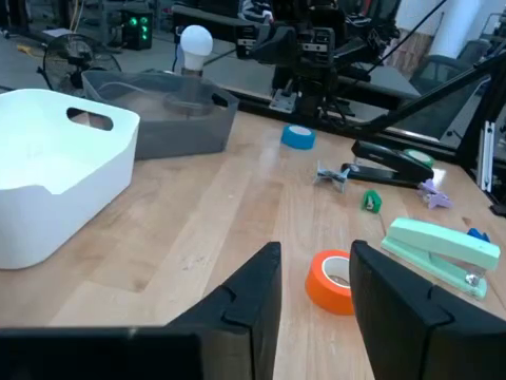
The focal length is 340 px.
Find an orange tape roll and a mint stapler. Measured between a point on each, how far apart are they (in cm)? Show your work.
Orange tape roll: pixel (327, 283), depth: about 30.2 cm
Mint stapler: pixel (446, 252), depth: about 36.8 cm
Difference across the image: about 13.9 cm
Depth difference = 36.8 - 30.2 = 6.6 cm
Straight-line distance = sqrt(difference across the image^2 + depth difference^2) = sqrt(13.9^2 + 6.6^2) = 15.4 cm
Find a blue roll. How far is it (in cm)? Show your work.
Position in the image: (298, 137)
Edges: (282, 133), (314, 141)
Span in pixels = sqrt((314 - 282)^2 + (141 - 133)^2) = 33 px
True span: about 5.9 cm
Distance = focal length * true span / span in pixels = 340 * 5.9 / 33 = 60.8 cm
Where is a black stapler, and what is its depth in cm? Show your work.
Position in the image: (409, 173)
Edges: (385, 184), (390, 148)
Span in pixels = sqrt((390 - 385)^2 + (184 - 148)^2) = 36 px
True span: about 5.8 cm
Distance = focal length * true span / span in pixels = 340 * 5.8 / 36 = 54.8 cm
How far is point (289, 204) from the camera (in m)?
0.449
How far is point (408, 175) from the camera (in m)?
0.579
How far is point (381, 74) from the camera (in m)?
1.159
